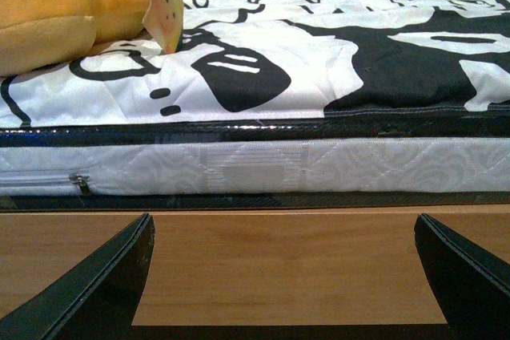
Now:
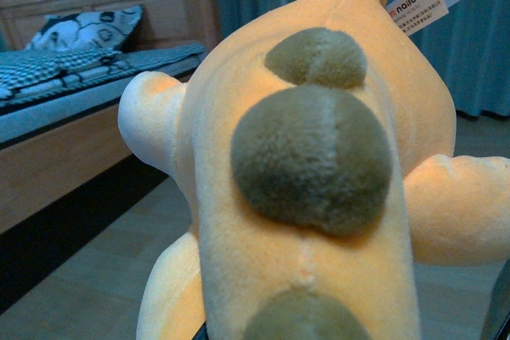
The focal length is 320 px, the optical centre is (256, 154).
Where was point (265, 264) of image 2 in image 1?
moved
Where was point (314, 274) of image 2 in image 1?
moved
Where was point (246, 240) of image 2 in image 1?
moved
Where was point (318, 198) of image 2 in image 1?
moved
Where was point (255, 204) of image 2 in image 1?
moved
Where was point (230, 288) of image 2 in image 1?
moved
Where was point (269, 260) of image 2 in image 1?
moved
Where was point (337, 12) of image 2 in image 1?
out of view
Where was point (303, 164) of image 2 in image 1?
moved
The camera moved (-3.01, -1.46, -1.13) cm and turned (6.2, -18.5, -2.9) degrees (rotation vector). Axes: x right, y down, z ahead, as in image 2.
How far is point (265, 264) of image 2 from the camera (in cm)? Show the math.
In image 1: it moved, so can't triangulate
Depth by eye ≈ 5.3 cm
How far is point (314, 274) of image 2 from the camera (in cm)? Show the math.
In image 1: it moved, so can't triangulate
Depth by eye ≈ 5.0 cm
